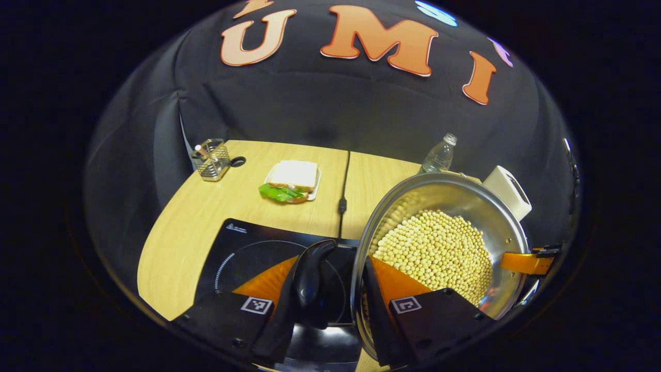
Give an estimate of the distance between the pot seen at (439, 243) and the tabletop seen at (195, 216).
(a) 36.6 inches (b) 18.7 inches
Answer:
b
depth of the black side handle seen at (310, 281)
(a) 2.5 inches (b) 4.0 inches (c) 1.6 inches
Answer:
b
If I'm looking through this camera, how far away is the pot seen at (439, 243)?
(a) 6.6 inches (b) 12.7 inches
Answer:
a
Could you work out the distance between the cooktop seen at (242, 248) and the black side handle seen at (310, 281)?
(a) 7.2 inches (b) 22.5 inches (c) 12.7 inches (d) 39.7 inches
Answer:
a
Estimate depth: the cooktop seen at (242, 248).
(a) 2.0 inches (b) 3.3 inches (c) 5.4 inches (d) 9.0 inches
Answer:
d
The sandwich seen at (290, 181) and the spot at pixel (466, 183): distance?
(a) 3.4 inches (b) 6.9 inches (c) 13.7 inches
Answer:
c
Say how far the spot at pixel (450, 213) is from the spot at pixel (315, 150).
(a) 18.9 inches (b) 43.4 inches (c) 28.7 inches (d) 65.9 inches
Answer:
a
